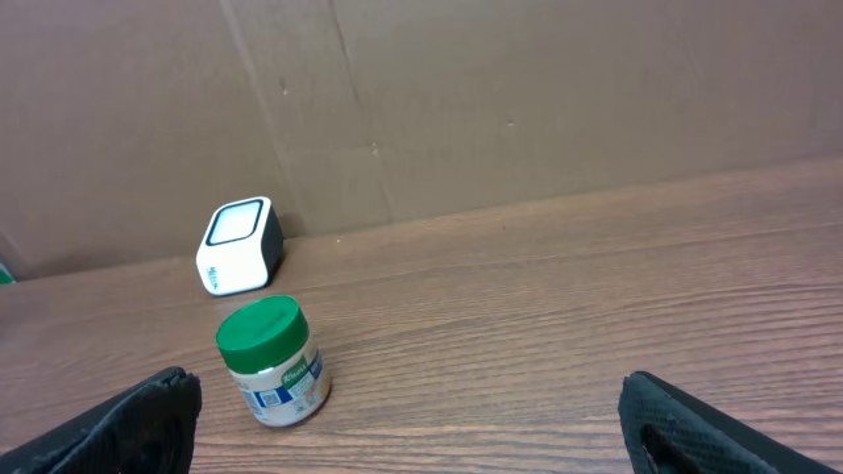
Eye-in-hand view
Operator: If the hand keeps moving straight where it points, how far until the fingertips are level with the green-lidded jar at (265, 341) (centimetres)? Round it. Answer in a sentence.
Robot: Along where the gripper points, the separation between its tips and the green-lidded jar at (265, 341) is 17 centimetres.
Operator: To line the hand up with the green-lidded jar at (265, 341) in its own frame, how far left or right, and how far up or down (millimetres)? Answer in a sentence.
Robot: To center the green-lidded jar at (265, 341) on the tool axis, the gripper moves 109 millimetres to the left and 123 millimetres down.
